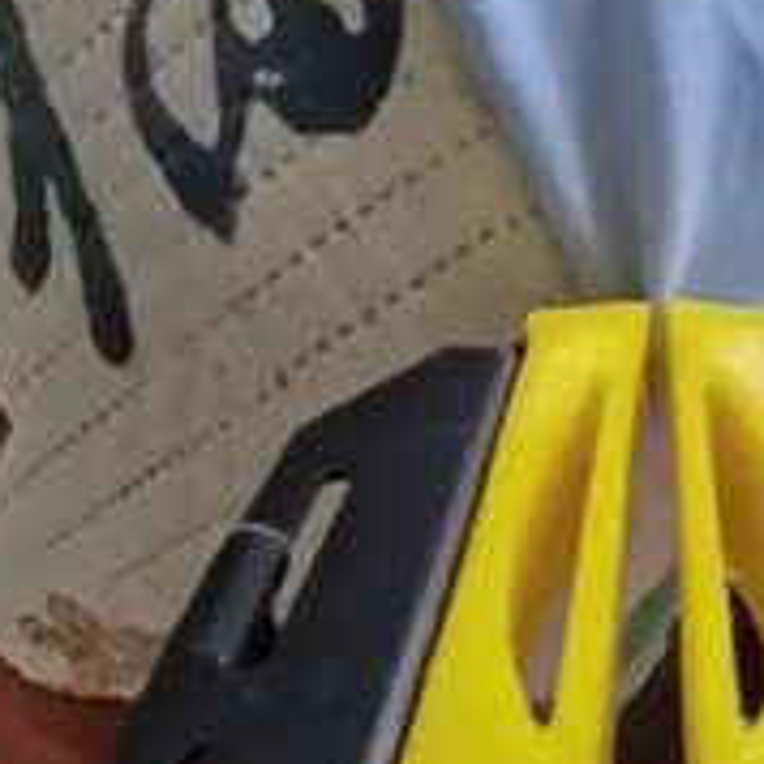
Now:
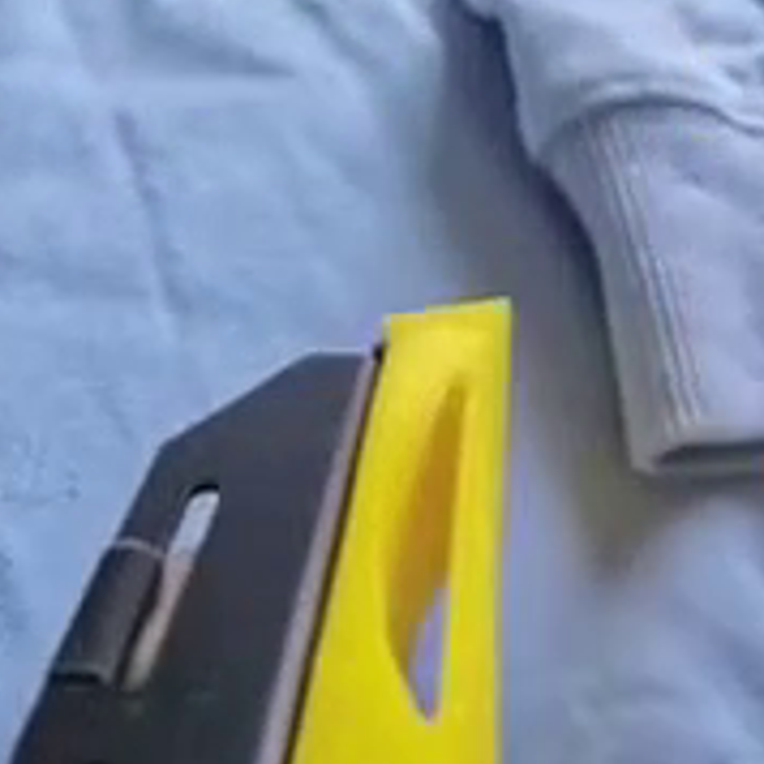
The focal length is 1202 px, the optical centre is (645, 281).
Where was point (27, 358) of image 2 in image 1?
out of view
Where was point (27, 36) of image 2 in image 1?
out of view
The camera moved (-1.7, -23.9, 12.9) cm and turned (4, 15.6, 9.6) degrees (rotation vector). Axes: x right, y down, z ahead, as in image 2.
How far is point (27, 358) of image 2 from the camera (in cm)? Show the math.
Same point in image 1: out of view, so can't triangulate
Depth by eye ≈ 16.5 cm
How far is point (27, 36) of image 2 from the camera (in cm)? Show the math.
Same point in image 1: out of view, so can't triangulate
Depth by eye ≈ 19.5 cm
